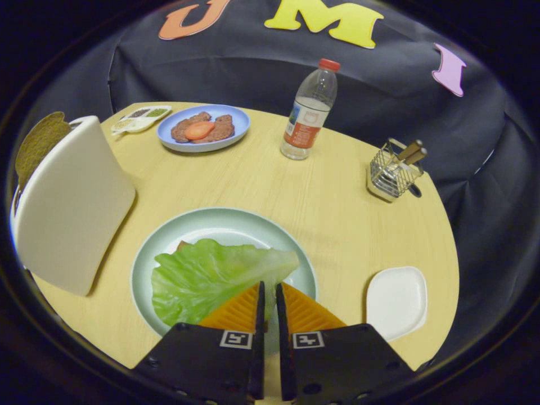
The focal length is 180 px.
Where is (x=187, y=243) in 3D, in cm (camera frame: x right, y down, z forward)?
(-9.6, 5.4, 18.9)

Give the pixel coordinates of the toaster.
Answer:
(71,205)

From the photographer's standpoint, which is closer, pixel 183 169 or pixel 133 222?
pixel 133 222

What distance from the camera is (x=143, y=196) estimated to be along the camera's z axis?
0.232 m

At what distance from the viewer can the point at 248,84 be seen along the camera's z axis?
1.585ft

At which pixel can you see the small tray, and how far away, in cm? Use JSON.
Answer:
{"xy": [141, 119], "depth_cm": 33.7}

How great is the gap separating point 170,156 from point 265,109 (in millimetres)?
417

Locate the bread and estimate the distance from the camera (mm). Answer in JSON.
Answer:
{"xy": [183, 245], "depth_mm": 184}

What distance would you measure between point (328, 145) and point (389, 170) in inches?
6.83

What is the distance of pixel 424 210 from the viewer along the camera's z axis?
0.326 meters

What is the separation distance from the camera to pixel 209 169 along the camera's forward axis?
293 mm

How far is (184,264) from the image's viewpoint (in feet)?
0.532

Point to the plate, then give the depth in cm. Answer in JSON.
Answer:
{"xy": [156, 249], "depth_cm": 17.5}

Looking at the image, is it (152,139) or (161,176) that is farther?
(152,139)

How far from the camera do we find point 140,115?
34.9 centimetres

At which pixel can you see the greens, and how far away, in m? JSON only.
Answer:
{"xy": [208, 275], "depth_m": 0.159}

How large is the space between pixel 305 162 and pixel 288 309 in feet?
1.016

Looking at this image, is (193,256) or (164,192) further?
(164,192)

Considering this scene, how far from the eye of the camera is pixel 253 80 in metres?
0.469

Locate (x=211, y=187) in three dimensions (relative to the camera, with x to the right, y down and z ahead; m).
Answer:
(-0.090, -0.026, 0.267)

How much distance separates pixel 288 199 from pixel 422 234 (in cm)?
30.8

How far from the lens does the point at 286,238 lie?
0.654 ft
